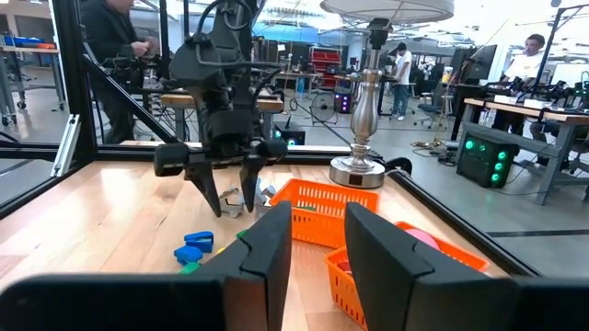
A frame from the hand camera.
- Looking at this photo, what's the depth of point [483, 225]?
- 225.9 cm
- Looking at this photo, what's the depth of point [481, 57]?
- 371.7 cm
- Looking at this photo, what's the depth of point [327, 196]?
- 49.9 cm
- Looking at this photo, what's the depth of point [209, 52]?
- 38.5 cm
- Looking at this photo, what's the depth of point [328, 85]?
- 461.4 cm
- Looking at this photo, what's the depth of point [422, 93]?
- 459.6 cm
